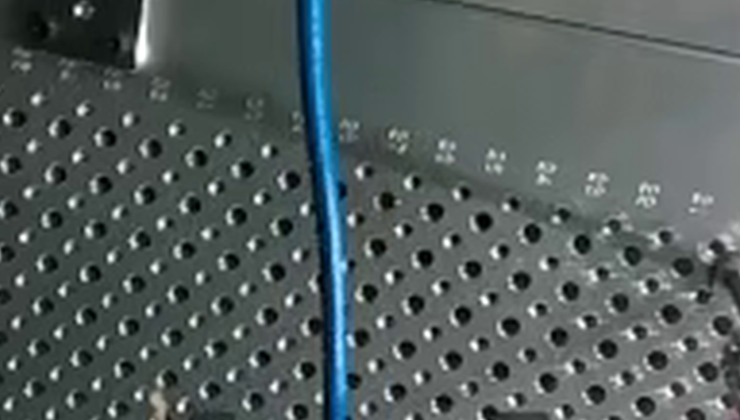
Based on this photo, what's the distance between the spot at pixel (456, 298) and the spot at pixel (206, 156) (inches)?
4.7 inches
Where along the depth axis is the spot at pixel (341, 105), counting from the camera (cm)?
46.5 centimeters
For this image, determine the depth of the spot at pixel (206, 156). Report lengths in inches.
18.8 inches
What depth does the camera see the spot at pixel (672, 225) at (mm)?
452 millimeters
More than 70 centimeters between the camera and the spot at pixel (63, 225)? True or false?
false
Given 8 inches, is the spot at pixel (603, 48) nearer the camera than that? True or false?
false
